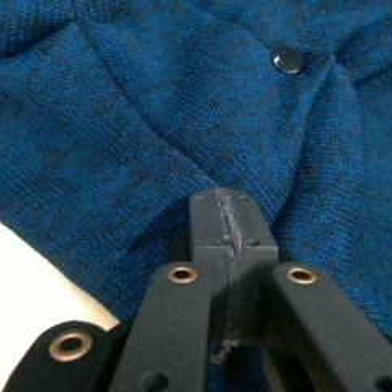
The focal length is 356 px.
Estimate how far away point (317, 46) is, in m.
0.14
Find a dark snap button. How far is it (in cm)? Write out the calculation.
Pixel: (286, 61)
Endpoints: (272, 52), (303, 67)
Size in the image = √((303 - 272)² + (67 - 52)²) = 34 px
Real size ≈ 1.3 cm
Depth = focal length × real size / size in the image = 356 × 1.3 / 34 = 13.6 cm
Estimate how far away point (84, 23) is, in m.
0.13
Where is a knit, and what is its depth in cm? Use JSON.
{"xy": [88, 123], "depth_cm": 12.0}
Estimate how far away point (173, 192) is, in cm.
9.7
